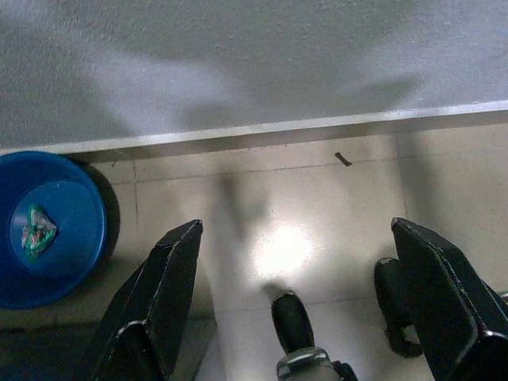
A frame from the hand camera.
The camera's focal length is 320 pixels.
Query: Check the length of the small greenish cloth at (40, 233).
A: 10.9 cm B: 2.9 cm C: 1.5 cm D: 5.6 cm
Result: A: 10.9 cm
